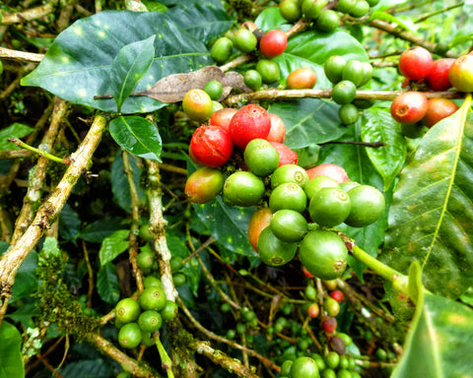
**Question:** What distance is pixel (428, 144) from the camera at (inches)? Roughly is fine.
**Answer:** 5

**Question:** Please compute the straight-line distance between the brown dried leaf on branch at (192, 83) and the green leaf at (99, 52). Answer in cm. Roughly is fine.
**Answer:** 4

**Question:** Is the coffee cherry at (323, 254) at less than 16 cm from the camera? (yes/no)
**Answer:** yes

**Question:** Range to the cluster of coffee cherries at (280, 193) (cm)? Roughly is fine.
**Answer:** 10

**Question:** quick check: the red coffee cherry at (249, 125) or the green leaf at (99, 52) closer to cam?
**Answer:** red coffee cherry

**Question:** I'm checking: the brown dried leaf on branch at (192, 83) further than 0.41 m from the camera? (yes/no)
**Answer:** no

